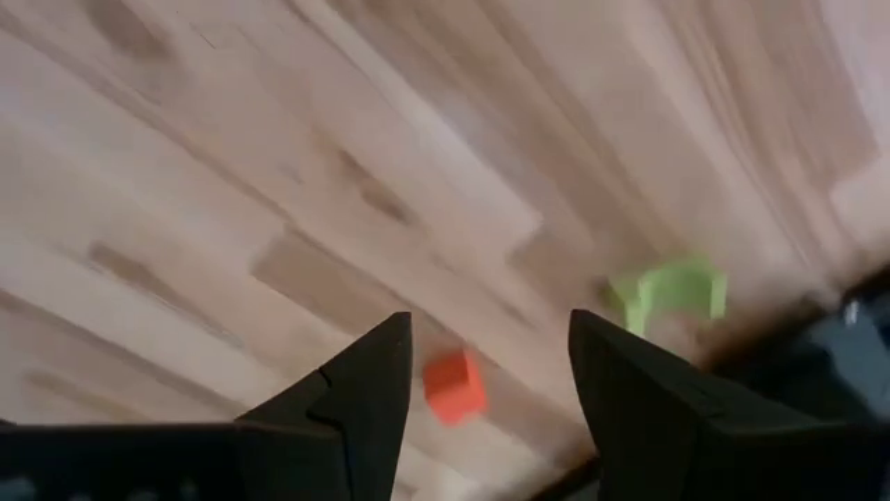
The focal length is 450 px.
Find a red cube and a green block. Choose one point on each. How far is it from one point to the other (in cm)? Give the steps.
Red cube: pixel (455, 386), depth: about 27.0 cm
Green block: pixel (670, 291), depth: about 28.9 cm
Difference across the image: about 14.9 cm
Depth difference = 28.9 - 27.0 = 1.9 cm
Total distance = sqrt(difference across the image^2 + depth difference^2) = sqrt(14.9^2 + 1.9^2) = 15.0 cm
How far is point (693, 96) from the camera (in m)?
0.23
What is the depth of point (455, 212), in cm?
24.3
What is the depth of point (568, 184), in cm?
24.4
